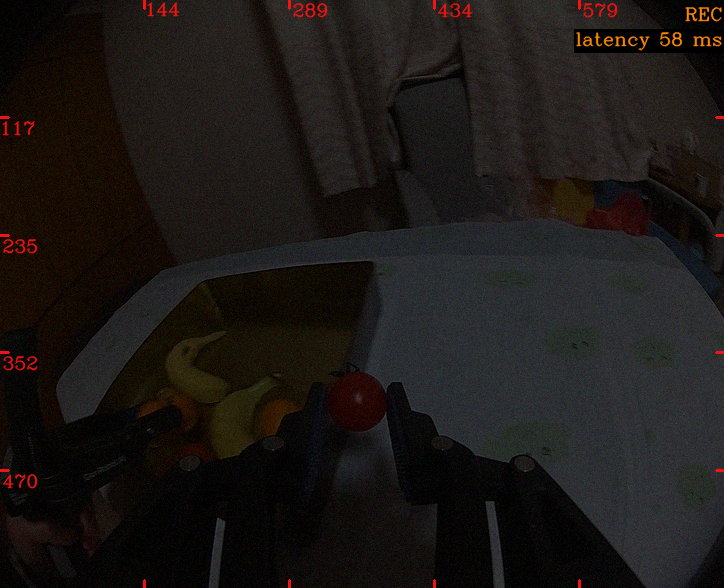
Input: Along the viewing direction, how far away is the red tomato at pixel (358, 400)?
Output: 111mm
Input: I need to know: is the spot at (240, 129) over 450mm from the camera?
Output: yes
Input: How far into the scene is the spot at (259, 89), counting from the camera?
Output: 884mm
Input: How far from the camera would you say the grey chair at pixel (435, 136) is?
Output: 781mm
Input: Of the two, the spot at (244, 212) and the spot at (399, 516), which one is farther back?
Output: the spot at (244, 212)
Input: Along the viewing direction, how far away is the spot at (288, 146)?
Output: 1071mm
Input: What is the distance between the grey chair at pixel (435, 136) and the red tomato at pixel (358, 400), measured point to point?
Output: 974mm
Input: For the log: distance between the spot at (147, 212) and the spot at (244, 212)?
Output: 698mm
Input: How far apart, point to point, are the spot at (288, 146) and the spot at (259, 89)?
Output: 333mm
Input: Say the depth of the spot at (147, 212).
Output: 1256mm
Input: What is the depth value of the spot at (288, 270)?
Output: 339mm
